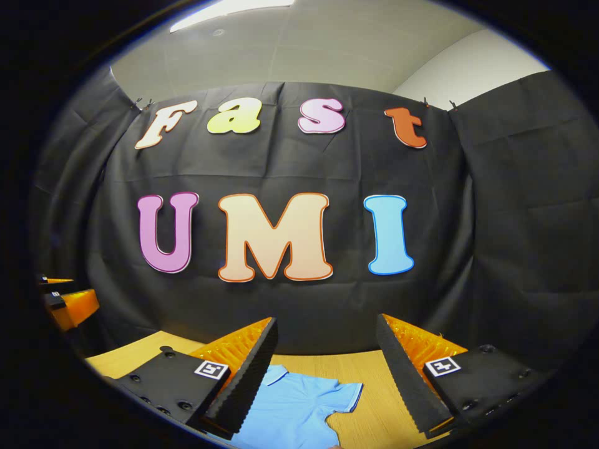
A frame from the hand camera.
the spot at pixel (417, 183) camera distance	69.4 cm.
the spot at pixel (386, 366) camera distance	43.1 cm.
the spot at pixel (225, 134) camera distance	67.7 cm.
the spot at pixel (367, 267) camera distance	59.9 cm.
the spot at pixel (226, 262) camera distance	59.1 cm.
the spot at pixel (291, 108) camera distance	76.9 cm.
